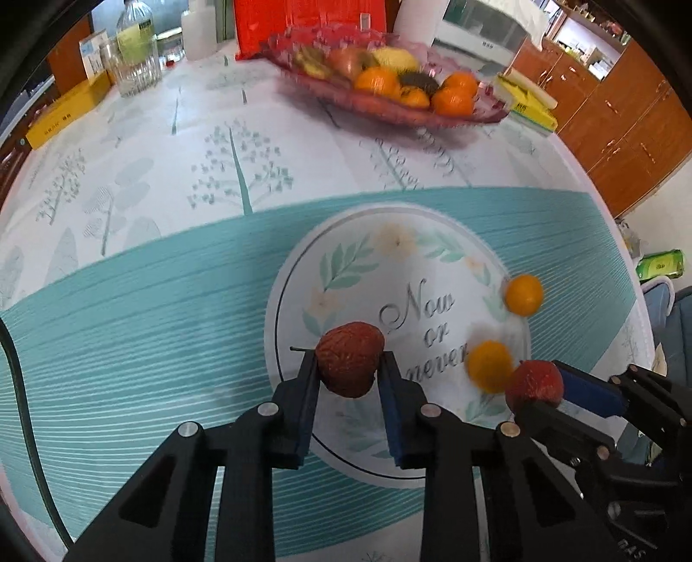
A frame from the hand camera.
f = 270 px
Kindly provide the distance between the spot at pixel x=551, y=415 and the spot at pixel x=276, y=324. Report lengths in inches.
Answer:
6.0 in.
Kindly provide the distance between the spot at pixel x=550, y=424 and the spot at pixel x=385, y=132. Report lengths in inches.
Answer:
10.9 in.
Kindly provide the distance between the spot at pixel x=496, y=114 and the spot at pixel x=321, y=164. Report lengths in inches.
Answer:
7.2 in.
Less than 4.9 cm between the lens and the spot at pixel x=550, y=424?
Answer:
No.
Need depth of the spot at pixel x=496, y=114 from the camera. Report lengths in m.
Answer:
0.186 m.
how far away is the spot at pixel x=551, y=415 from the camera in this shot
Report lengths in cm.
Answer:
7.8 cm.
